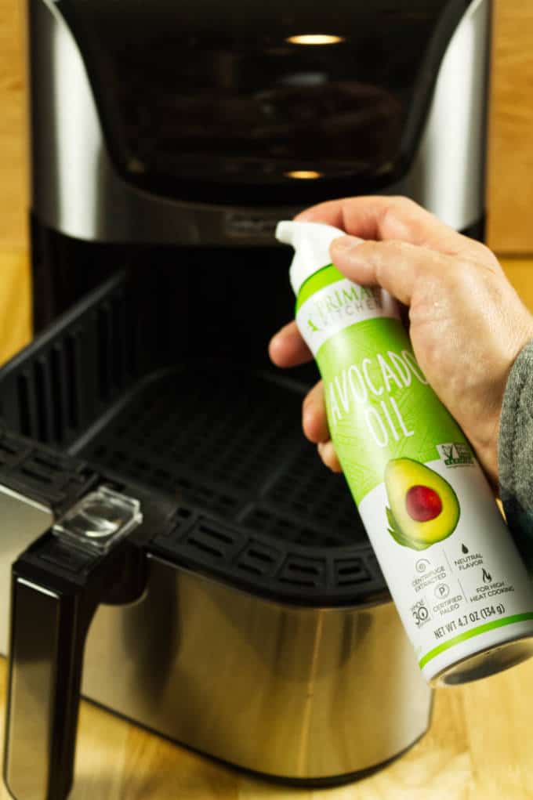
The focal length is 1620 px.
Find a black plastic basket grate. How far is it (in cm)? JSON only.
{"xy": [228, 454], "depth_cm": 89.1}
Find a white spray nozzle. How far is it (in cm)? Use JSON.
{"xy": [306, 247], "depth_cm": 67.8}
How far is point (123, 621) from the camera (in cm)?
71.4
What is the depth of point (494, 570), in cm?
60.2
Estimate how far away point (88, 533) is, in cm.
67.5
